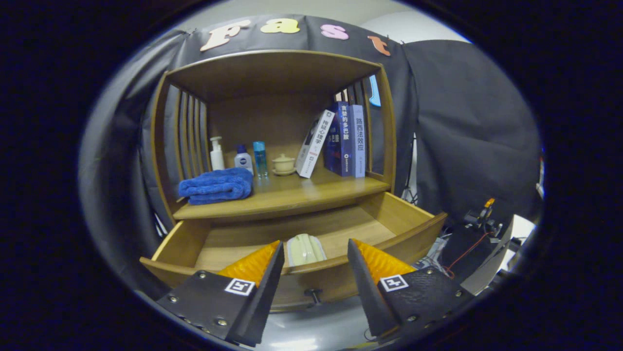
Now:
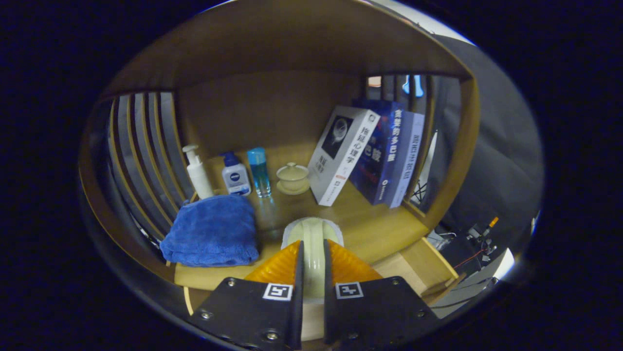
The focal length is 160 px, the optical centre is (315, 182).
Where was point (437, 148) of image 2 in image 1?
[419, 152]
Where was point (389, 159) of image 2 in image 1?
[344, 137]
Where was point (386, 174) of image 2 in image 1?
[346, 150]
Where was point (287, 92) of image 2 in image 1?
[280, 109]
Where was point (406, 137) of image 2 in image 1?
[352, 121]
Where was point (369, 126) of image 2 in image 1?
[328, 119]
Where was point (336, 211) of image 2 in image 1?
[313, 180]
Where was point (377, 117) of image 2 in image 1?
[333, 113]
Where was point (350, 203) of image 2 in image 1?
[325, 177]
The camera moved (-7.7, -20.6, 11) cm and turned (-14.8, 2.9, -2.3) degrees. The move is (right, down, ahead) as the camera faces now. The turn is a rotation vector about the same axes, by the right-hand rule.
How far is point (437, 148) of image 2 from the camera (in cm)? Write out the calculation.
In image 1: (419, 152)
Lens distortion: too large to triangulate
Depth ≈ 81.2 cm
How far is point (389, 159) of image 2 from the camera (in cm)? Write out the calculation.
In image 1: (344, 137)
Lens distortion: too large to triangulate
Depth ≈ 29.6 cm
